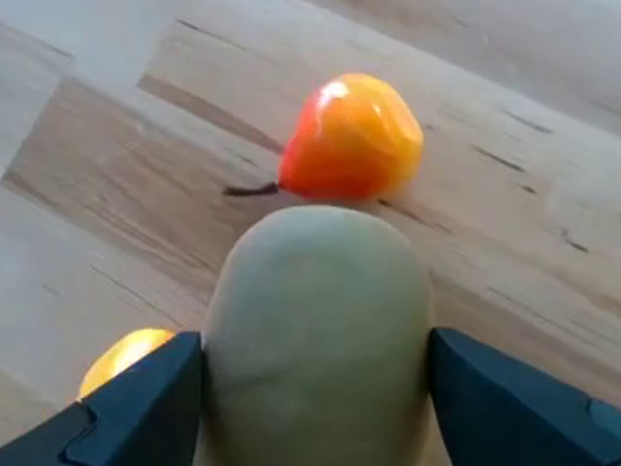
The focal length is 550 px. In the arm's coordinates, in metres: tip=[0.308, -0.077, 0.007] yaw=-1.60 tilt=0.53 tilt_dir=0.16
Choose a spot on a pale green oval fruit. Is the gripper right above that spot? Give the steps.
Pale green oval fruit: at (319, 311)
Going straight down, the gripper lands at: (325, 346)
Error right in the picture ≈ 0.000 m
Error up in the picture ≈ 0.007 m
Picture right, in the arm's axes = (cos(yaw), sin(yaw)) = (cos(-1.60), sin(-1.60)) = (-0.029, -1.000)
Picture up, in the arm's axes = (-sin(yaw), cos(yaw)) = (1.000, -0.029)
Move = error right × picture right + error up × picture up = 0.000 × (-0.029, -1.000) + 0.007 × (1.000, -0.029) = (0.007, 0.000) m
Target = tip + move = (0.308, -0.077) + (0.007, 0.000) = (0.315, -0.077) m
Length of the move = √(0.007² + 0.000²) = 0.007 m
Lined up (within 0.02 m)? 0.007 < 0.02, so yes
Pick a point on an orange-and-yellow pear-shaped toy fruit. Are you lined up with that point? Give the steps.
Orange-and-yellow pear-shaped toy fruit: at (354, 149)
Going straight down, the gripper lands at: (325, 346)
Error right in the picture ≈ 0.007 m
Error up in the picture ≈ 0.042 m
Picture right, in the arm's axes = (cos(yaw), sin(yaw)) = (cos(-1.60), sin(-1.60)) = (-0.029, -1.000)
Picture up, in the arm's axes = (-sin(yaw), cos(yaw)) = (1.000, -0.029)
Move = error right × picture right + error up × picture up = 0.007 × (-0.029, -1.000) + 0.042 × (1.000, -0.029) = (0.042, -0.008) m
Target = tip + move = (0.308, -0.077) + (0.042, -0.008) = (0.350, -0.085) m
Length of the move = √(0.042² + (-0.008)²) = 0.043 m
Lined up (within 0.02 m)? 0.043 ≥ 0.02, so no
